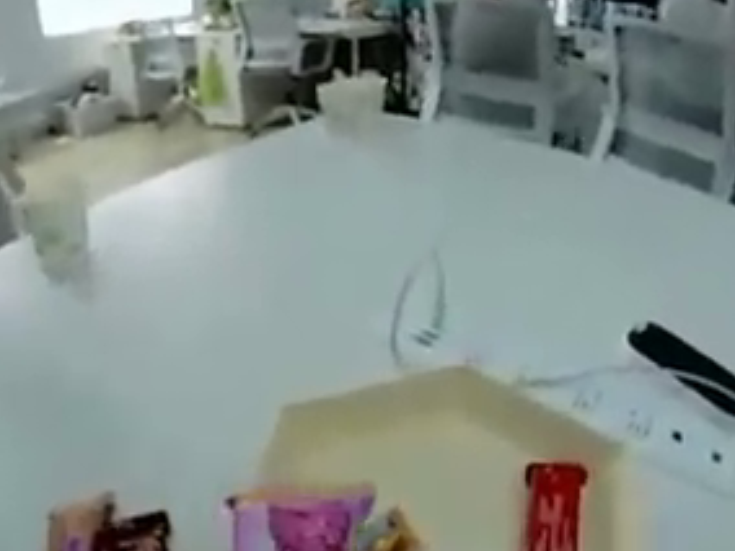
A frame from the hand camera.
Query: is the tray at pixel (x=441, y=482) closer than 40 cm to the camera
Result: Yes
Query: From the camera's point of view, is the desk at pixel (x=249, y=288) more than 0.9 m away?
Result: No
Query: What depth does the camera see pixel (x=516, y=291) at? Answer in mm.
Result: 470 mm
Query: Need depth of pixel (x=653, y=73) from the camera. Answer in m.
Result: 1.436 m
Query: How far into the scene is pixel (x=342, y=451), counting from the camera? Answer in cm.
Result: 29.7 cm
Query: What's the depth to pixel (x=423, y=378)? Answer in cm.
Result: 31.9 cm
